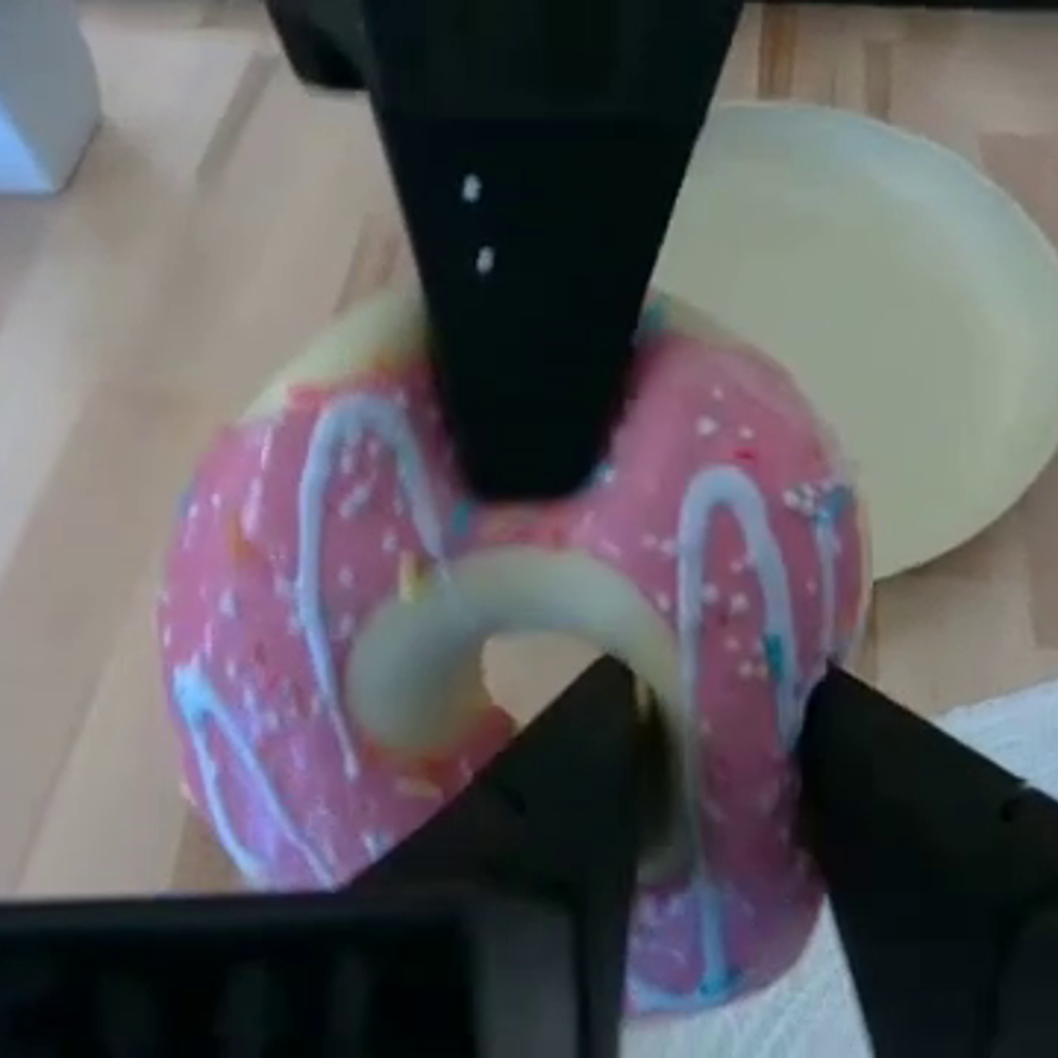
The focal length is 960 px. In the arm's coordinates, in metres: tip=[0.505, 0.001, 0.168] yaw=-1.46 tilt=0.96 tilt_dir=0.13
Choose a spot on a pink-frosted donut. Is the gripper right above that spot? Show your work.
Pink-frosted donut: at (524, 621)
Where the gripper would land: (733, 702)
Offset right in the image ≈ -0.023 m
Offset up in the image ≈ 0.004 m
Image right, in the arm's axes = (cos(yaw), sin(yaw)) = (cos(-1.46), sin(-1.46)) = (0.111, -0.994)
Image up, in the arm's axes = (-sin(yaw), cos(yaw)) = (0.994, 0.111)
Move = offset right × image right + offset up × image up = -0.023 × (0.111, -0.994) + 0.004 × (0.994, 0.111) = (0.001, 0.023) m
New position = tip + move = (0.505, 0.001) + (0.001, 0.023) = (0.506, 0.024) m
Distance to move = √(0.001² + 0.023²) = 0.023 m
Lined up (within 0.02 m)? 0.023 ≥ 0.02, so no
